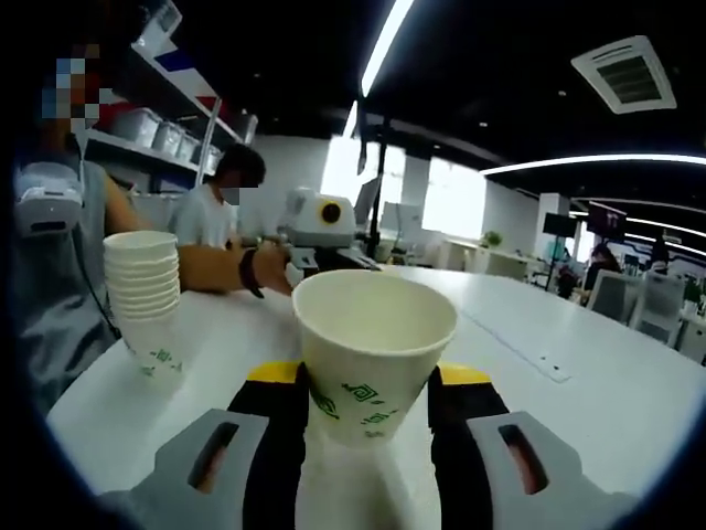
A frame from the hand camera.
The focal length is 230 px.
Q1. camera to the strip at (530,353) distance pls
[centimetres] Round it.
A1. About 30 cm.

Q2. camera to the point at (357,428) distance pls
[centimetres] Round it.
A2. About 9 cm.

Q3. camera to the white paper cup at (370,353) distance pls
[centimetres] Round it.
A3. About 7 cm.

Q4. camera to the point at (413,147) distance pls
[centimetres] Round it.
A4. About 480 cm.

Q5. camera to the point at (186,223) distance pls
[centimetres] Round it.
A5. About 78 cm.

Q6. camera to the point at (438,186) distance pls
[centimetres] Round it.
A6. About 515 cm.

